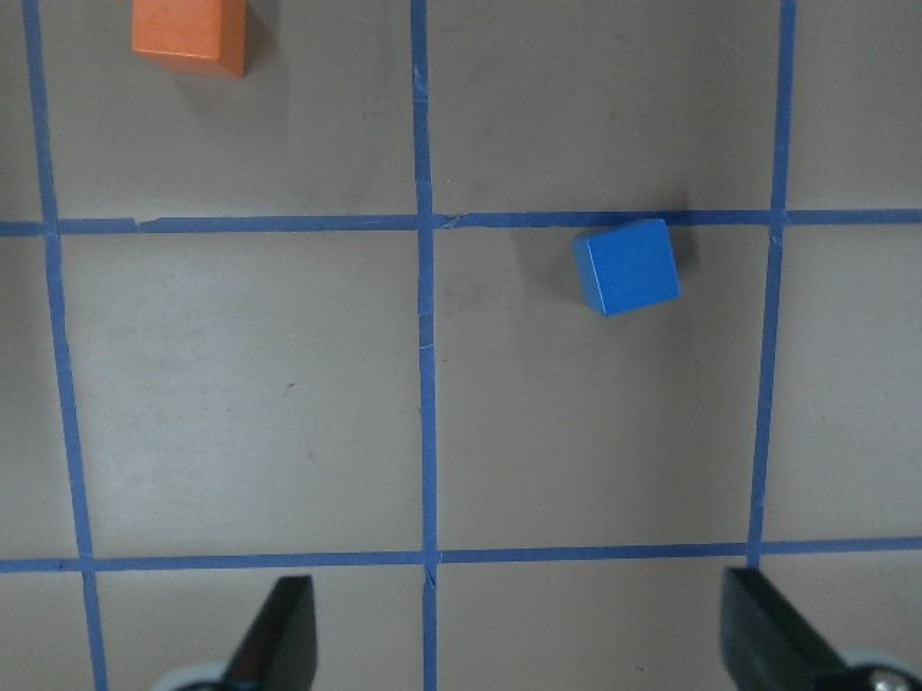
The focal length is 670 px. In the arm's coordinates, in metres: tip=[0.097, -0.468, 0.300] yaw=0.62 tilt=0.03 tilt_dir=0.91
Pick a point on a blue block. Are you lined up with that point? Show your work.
Blue block: pixel (625, 262)
Spot straight below the gripper: (470, 383)
Error right in the picture ≈ 0.094 m
Error up in the picture ≈ 0.080 m
Picture right, in the arm's axes = (cos(yaw), sin(yaw)) = (cos(0.62), sin(0.62)) = (0.814, 0.581)
Picture up, in the arm's axes = (-sin(yaw), cos(yaw)) = (-0.581, 0.814)
Move = error right × picture right + error up × picture up = 0.094 × (0.814, 0.581) + 0.080 × (-0.581, 0.814) = (0.030, 0.120) m
New position = tip + move = (0.097, -0.468) + (0.030, 0.120) = (0.127, -0.348) m
Length of the move = √(0.030² + 0.120²) = 0.124 m
Lined up (within 0.02 m)? 0.124 ≥ 0.02, so no
